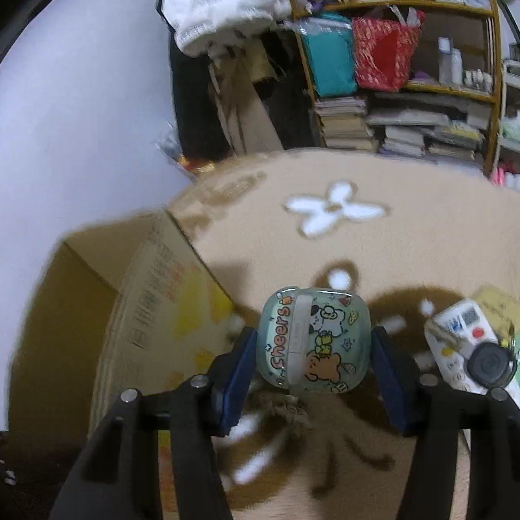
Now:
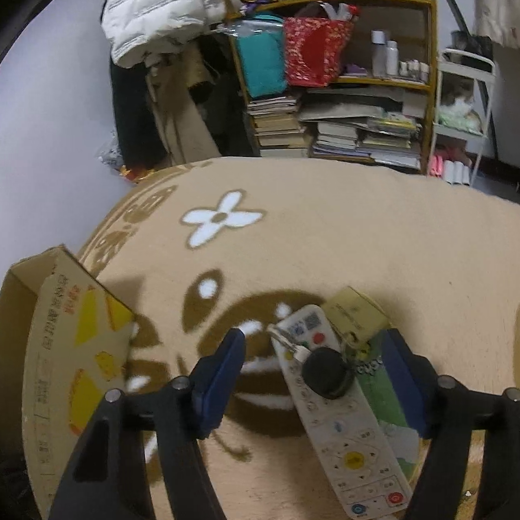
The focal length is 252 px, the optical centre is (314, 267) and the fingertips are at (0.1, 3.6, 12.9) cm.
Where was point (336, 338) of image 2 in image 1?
[493, 333]
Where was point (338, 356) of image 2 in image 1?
[502, 348]
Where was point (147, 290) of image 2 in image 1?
[253, 278]
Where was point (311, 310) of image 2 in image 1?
[468, 305]
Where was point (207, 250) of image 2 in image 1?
[328, 240]
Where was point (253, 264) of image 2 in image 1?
[388, 258]
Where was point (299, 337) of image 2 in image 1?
[457, 332]
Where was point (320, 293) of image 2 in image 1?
[459, 291]
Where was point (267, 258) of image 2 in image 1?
[402, 253]
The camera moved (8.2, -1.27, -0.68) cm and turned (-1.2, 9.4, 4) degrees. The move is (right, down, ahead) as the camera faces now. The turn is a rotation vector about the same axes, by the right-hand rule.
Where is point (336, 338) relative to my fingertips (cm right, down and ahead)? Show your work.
In image 1: (493, 333)
Lens distortion: too large to triangulate
Depth ≈ 15.2 cm
Right of the camera = (x - centre x) × depth / focal length = (336 - 314) × 15.2 / 252 = 1.3 cm
Down from the camera = (y - centre y) × depth / focal length = (338 - 267) × 15.2 / 252 = 4.3 cm
Offset = (right, down, depth) - fingertips = (1.3, 4.3, 15.2) - (0.1, 3.6, 12.9) = (1.2, 0.7, 2.3) cm
If I closed now, would that point be between the fingertips? no
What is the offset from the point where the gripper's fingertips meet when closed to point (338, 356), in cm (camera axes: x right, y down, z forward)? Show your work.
In image 1: (502, 348)
Lens distortion: too large to triangulate
Depth ≈ 13.9 cm
Right of the camera ≈ 1.4 cm
Down from the camera ≈ 5.2 cm
Offset = (right, down, depth) - fingertips = (1.4, 5.2, 13.9) - (0.1, 3.6, 12.9) = (1.3, 1.6, 1.0) cm
If I closed now, would that point be between the fingertips? maybe
